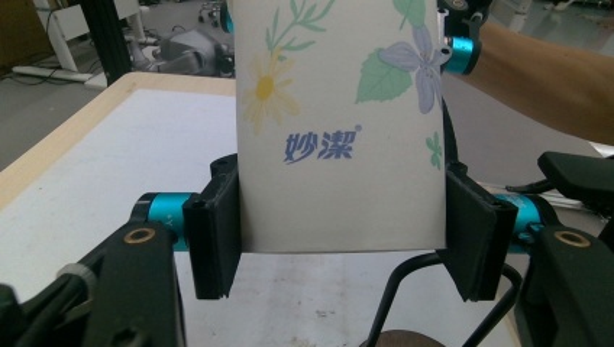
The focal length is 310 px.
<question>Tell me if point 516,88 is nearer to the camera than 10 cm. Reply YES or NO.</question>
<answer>NO.</answer>
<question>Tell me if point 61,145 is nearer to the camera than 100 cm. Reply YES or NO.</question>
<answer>YES.</answer>
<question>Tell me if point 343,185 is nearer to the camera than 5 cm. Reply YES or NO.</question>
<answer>NO.</answer>
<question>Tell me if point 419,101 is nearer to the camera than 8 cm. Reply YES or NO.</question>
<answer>YES.</answer>
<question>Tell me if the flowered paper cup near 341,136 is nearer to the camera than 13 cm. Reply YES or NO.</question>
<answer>YES.</answer>
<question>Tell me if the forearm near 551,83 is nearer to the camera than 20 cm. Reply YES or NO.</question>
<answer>NO.</answer>
